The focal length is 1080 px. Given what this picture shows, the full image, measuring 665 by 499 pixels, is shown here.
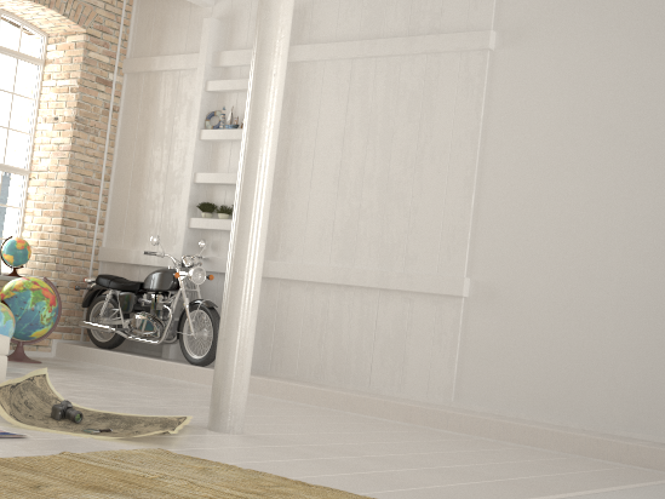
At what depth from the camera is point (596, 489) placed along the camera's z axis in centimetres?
674

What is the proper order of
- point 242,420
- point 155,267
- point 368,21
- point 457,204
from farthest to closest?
point 155,267
point 368,21
point 457,204
point 242,420

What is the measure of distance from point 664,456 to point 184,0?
7100 mm

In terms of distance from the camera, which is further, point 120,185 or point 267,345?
point 120,185

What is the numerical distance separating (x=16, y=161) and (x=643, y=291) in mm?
6943

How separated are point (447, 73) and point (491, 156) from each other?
931mm

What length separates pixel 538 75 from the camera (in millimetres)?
9740

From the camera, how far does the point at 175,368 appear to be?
10864 millimetres

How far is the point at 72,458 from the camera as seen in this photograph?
5041 millimetres

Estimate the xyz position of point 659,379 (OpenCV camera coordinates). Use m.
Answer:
(2.52, 1.01, 8.90)

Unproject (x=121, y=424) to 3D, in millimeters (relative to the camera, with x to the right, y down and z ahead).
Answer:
(-1299, 1084, 6583)

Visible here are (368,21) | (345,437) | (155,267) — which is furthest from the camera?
(155,267)

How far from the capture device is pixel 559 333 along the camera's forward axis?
369 inches

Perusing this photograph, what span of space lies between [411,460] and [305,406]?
10.2 feet

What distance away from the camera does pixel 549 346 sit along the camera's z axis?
941 cm

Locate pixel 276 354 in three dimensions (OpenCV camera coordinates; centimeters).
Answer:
(-57, 105, 1089)

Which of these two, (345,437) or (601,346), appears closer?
(345,437)

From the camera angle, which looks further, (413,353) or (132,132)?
(132,132)

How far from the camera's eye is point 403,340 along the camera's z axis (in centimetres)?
1013

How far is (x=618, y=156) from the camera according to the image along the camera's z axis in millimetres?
9278

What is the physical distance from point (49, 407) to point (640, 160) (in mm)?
5209

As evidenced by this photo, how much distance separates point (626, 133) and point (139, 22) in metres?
5.93

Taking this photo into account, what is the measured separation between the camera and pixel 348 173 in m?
10.7
